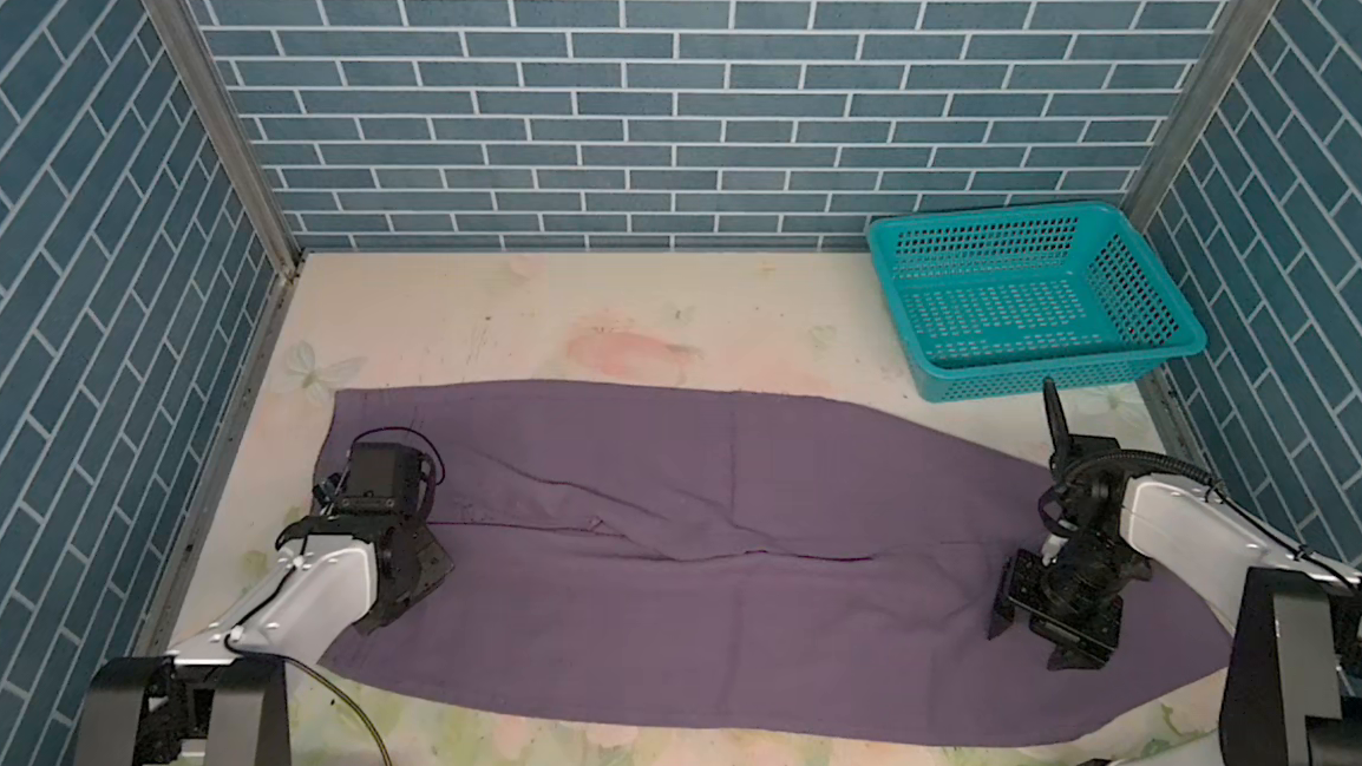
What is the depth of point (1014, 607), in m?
0.803
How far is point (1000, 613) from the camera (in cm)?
81.4
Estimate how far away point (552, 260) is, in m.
1.234
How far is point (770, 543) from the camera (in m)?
0.935
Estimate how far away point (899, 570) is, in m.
0.916
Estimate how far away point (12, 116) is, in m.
0.746
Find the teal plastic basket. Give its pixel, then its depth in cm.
(979, 301), 119.0 cm
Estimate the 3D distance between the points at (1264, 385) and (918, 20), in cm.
56.4
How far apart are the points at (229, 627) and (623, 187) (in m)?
0.802
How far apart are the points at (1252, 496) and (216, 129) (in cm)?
130.4
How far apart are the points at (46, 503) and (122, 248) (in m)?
0.264
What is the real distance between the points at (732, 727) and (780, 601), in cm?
13.4
